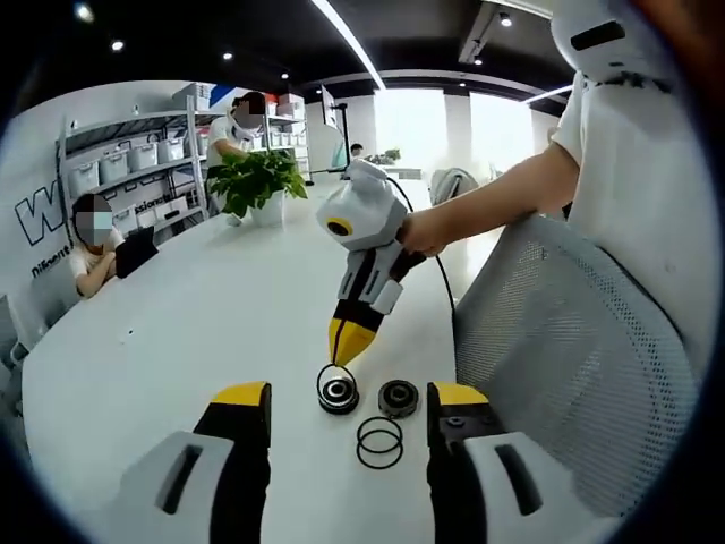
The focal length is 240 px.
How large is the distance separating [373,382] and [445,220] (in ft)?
0.680

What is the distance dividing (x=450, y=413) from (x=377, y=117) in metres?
5.911

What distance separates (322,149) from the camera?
507.3 cm

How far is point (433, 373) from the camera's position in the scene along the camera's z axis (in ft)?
0.859

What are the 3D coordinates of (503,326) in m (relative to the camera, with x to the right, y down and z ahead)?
(0.172, 0.061, 0.240)

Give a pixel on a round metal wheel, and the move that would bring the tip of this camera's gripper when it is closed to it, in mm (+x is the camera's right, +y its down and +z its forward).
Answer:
[338,396], offset (-24, 66, 109)

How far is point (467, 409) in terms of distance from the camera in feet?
0.267

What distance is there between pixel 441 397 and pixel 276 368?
244mm

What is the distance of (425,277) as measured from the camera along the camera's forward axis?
1.505 feet

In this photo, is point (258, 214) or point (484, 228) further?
point (258, 214)

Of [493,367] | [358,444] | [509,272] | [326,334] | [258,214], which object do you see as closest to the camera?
[358,444]

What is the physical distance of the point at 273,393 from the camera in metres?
0.245

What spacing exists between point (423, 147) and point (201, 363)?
567.6cm

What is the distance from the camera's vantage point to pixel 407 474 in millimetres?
157

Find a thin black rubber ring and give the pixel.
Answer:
(323, 370)

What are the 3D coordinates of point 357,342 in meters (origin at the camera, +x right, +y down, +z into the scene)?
(0.000, 0.064, 0.221)

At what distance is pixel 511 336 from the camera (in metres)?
0.221

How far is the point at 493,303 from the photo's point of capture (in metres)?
0.275

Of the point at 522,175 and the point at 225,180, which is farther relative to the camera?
the point at 225,180
